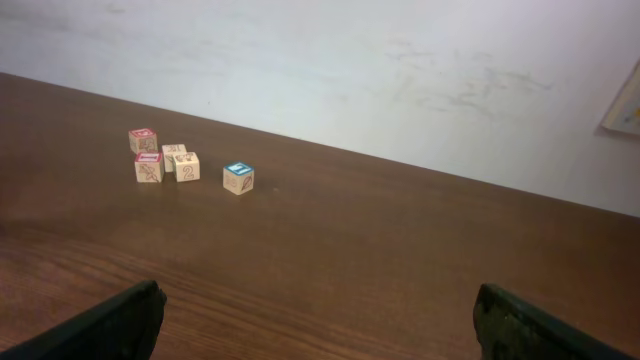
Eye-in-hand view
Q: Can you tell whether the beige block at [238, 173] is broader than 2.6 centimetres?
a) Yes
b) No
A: a)
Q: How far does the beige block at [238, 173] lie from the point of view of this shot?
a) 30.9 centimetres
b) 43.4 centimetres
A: b)
